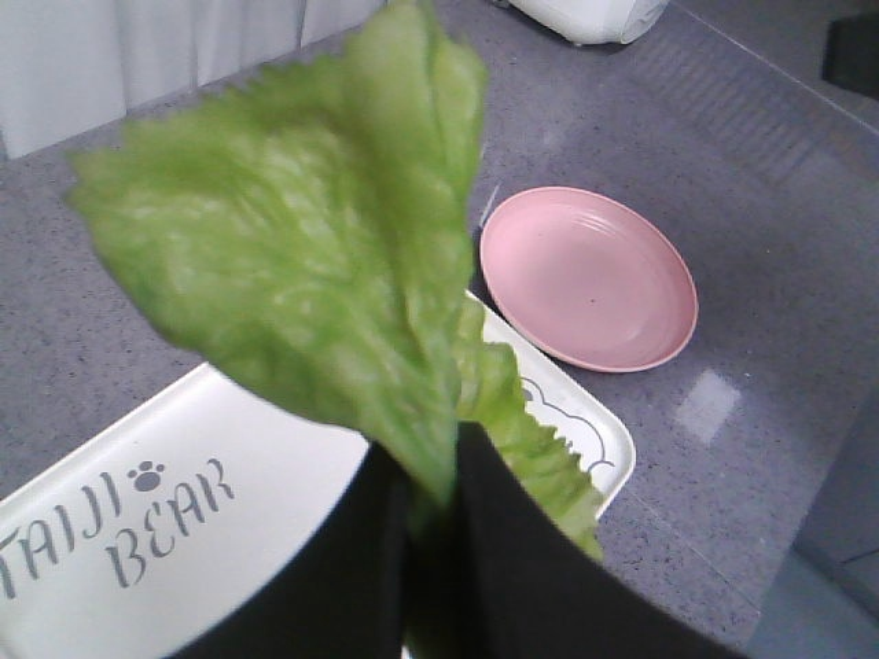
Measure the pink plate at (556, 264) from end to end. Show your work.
True size: about 19.6 cm
Edge pixels: (484, 228), (691, 331)
Apparent size = sqrt((691 - 484)^2 + (331 - 228)^2) = 231 px
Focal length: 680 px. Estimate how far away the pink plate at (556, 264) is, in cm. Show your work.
Distance from the camera = focal length * true size / apparent size = 680 * 19.6 / 231 = 57.7 cm
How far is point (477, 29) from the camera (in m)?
0.82
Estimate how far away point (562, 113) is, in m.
0.76
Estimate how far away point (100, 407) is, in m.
0.45
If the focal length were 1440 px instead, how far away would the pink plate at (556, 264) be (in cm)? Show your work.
Distance from the camera = focal length * true size / apparent size = 1440 * 19.6 / 231 = 122.2 cm
